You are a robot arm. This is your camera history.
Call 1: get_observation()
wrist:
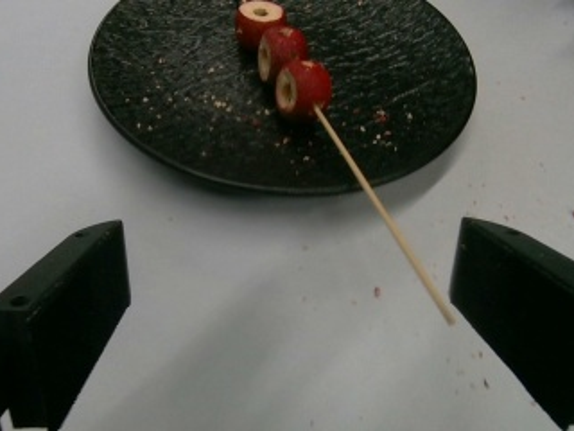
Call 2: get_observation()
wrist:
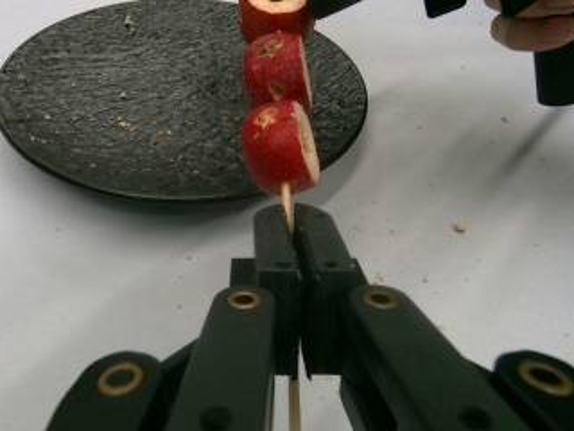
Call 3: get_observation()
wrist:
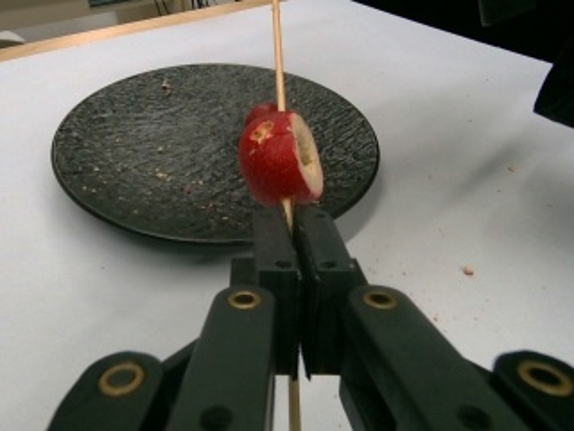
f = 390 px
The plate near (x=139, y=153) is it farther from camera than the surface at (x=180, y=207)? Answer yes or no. Yes
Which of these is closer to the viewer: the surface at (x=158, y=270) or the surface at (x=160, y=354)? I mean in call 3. surface at (x=160, y=354)
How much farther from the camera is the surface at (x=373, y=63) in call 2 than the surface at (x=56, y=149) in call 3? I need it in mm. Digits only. 89
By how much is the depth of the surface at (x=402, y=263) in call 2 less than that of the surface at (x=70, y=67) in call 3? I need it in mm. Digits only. 165
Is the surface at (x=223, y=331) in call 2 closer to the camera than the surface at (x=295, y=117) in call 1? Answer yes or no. Yes
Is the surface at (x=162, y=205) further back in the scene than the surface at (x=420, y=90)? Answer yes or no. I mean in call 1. No
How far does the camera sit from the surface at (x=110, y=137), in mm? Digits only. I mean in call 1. 196
